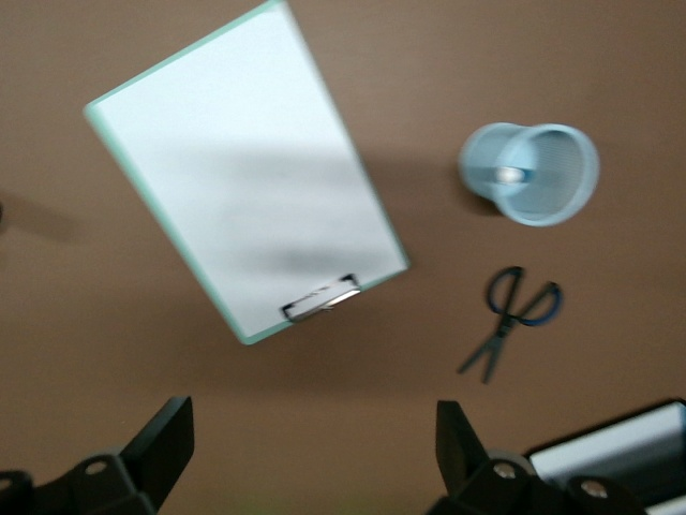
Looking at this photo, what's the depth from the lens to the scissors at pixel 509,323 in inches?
20.5

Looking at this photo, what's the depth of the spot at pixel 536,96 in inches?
17.1

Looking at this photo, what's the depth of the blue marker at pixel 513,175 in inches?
13.5

